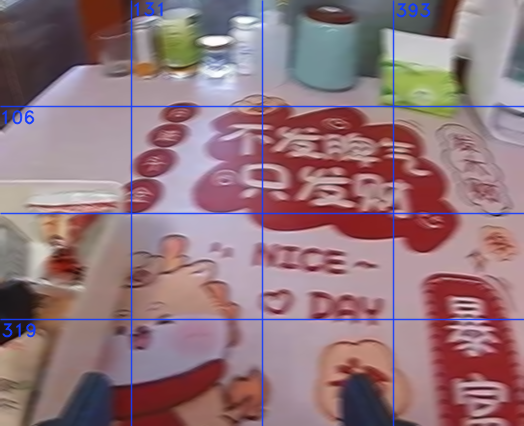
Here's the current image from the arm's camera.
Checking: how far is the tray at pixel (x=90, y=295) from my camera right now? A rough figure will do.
Roughly 12 inches.
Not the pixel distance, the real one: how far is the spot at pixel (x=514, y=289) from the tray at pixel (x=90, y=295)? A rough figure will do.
approx 17 inches
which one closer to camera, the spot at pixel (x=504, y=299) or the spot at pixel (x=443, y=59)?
The spot at pixel (x=504, y=299) is nearer the lens.
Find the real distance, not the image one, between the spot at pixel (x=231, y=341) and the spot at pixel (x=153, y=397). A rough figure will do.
About 3 inches, straight-line.
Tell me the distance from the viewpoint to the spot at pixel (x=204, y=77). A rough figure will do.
Approximately 29 inches.
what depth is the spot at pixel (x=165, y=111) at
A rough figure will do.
The spot at pixel (x=165, y=111) sits about 26 inches away.
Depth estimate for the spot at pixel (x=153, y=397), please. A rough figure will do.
I'd say 13 inches.
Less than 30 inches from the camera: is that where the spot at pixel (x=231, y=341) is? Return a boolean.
True
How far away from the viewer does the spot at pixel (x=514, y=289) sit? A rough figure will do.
I'd say 16 inches.
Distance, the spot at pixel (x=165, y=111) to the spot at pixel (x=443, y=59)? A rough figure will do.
Close to 19 inches.
